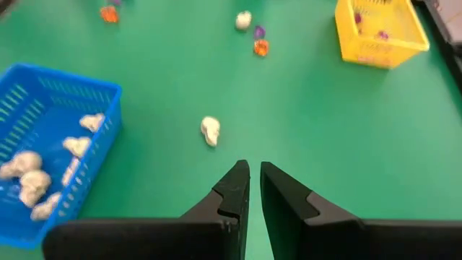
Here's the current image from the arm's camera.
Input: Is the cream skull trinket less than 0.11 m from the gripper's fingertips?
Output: no
